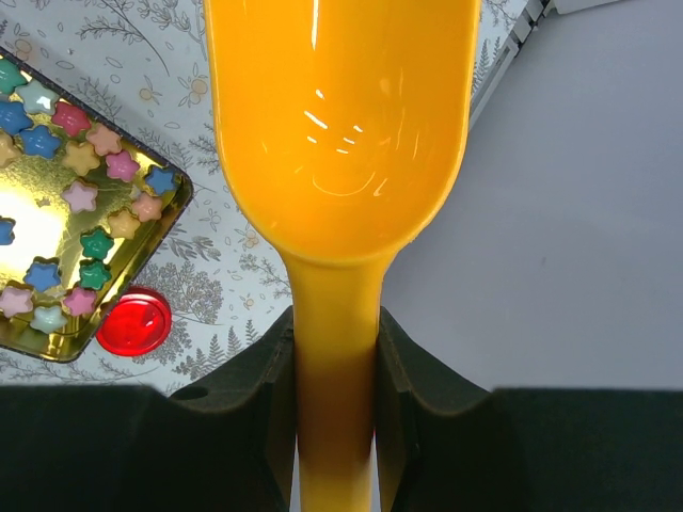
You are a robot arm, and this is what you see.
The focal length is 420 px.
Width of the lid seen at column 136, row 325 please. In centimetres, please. Looks like 5.3 cm.
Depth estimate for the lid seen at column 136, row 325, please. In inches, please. 14.5 in from the camera.
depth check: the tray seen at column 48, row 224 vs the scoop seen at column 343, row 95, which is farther The tray lies farther out.
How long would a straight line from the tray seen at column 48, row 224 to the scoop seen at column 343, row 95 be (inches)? Looks like 11.9 in.
